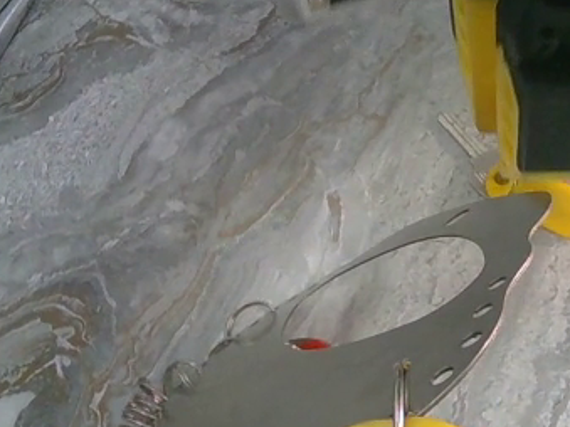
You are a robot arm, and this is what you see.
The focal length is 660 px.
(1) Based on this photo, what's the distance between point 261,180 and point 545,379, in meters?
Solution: 0.144 m.
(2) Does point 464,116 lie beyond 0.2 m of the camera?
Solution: Yes.
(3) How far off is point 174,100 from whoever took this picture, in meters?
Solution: 0.330 m.
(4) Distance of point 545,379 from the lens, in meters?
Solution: 0.224 m.
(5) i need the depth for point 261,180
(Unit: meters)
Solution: 0.295 m.
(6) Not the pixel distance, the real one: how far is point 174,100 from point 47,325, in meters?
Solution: 0.118 m.
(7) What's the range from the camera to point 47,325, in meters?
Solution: 0.284 m.
